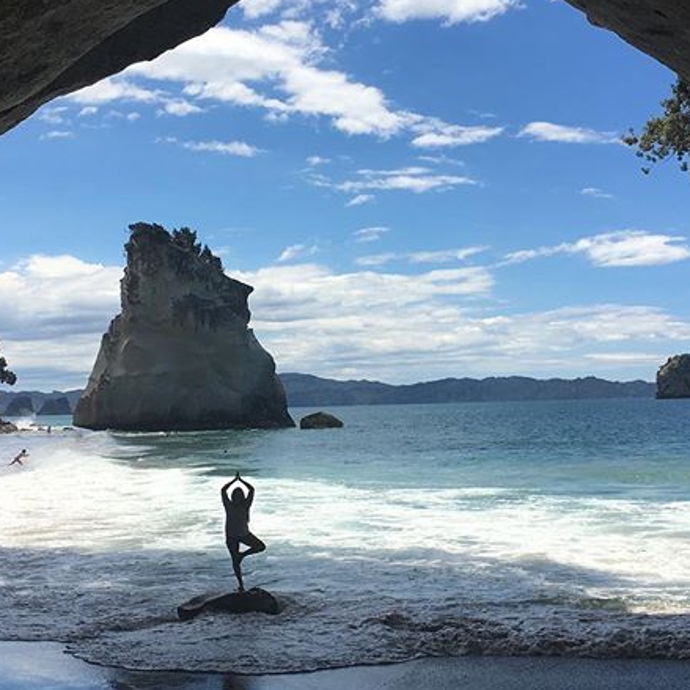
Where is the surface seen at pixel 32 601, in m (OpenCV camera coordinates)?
(-4.24, 3.47, 12.32)

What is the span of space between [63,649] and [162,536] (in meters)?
9.37

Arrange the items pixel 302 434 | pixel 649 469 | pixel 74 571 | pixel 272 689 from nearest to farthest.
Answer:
pixel 272 689 < pixel 74 571 < pixel 649 469 < pixel 302 434

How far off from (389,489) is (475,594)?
703 inches

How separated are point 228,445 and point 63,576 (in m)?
46.0

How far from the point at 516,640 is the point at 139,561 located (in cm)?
802

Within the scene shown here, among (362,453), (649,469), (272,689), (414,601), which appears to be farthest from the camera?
(362,453)

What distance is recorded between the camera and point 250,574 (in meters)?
14.6

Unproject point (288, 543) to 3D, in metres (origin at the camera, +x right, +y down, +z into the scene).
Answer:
(-1.12, 3.91, 18.00)

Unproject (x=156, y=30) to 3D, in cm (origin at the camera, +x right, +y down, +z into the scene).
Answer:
(-254, -423, 1205)

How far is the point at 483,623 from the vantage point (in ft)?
35.0

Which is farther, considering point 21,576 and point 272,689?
point 21,576

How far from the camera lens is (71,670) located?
891 cm

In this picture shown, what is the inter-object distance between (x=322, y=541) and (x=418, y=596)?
5760mm

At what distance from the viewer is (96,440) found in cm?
7226

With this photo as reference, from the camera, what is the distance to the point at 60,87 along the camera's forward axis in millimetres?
11773

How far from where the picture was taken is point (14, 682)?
841cm

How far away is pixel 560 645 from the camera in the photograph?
968cm

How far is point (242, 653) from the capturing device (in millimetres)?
9489

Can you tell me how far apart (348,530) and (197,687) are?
1163 centimetres

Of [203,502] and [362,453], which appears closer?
[203,502]

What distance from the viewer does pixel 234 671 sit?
8.81 m
